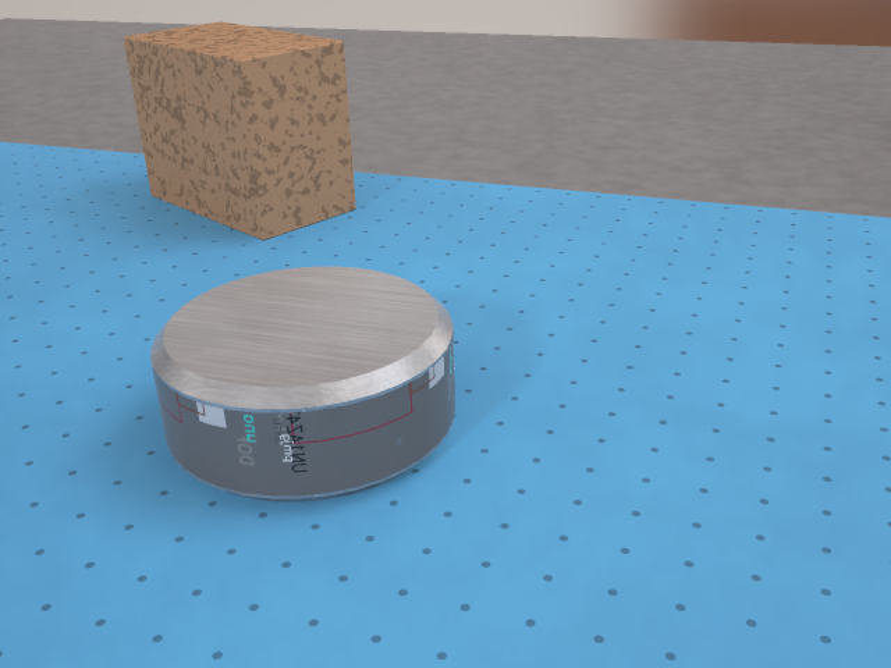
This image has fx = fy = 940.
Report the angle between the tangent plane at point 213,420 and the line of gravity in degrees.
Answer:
0°
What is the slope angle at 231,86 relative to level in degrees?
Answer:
90°
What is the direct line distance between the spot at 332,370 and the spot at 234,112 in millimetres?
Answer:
201 mm
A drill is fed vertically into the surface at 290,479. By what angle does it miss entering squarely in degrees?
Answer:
90°
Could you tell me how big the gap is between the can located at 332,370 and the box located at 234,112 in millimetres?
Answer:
116 mm
